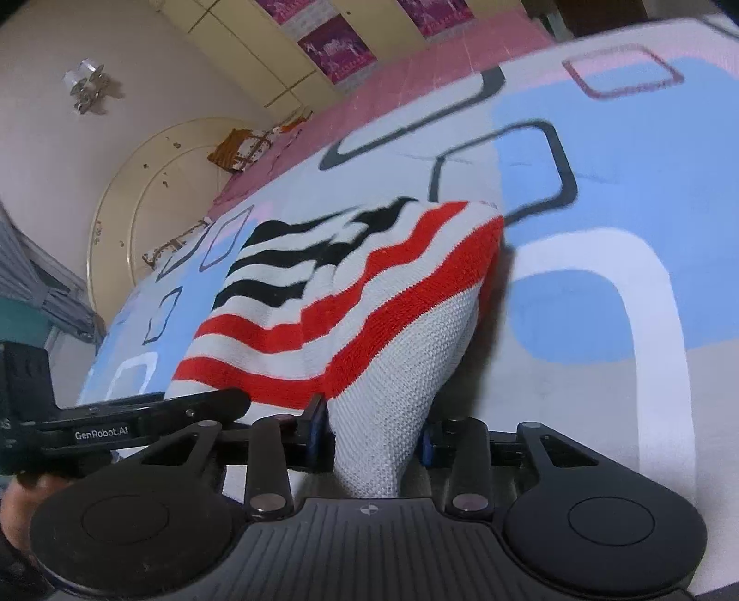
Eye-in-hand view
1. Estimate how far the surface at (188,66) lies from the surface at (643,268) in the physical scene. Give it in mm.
2680 mm
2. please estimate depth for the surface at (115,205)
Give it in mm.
1262 mm
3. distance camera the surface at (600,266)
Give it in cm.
14.9 cm
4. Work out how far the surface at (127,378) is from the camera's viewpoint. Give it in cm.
52.2 cm
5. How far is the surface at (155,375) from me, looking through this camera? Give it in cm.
42.9 cm
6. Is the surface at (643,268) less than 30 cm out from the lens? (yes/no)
yes
